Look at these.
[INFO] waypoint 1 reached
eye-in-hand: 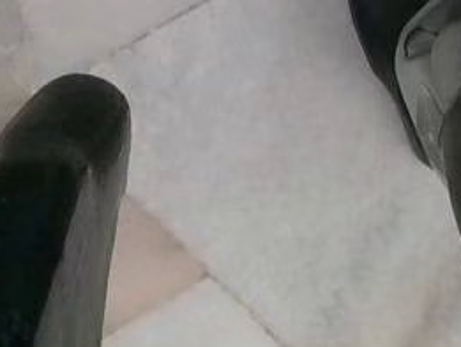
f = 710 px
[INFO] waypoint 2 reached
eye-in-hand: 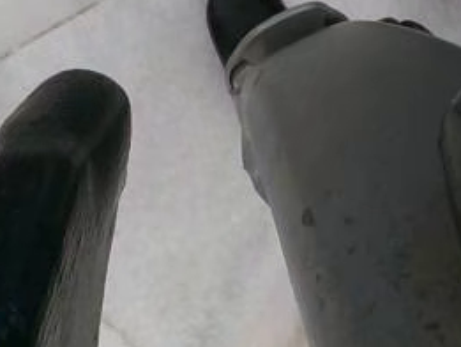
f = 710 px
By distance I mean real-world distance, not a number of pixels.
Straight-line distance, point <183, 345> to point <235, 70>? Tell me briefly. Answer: About 32.0 cm apart.
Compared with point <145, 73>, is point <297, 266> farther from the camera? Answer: No
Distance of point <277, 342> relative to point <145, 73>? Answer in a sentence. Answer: The distance is about 25.3 cm.
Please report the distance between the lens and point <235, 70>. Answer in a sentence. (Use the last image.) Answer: The camera is 37.2 cm from point <235, 70>.
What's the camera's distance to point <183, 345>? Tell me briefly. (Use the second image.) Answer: Roughly 61.9 cm from the viewpoint.
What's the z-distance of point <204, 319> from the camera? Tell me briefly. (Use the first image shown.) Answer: Approximately 63.1 cm.
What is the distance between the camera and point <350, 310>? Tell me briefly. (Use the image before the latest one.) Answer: 61.9 cm from the camera.
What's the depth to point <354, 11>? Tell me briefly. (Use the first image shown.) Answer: Estimated at 55.2 cm.
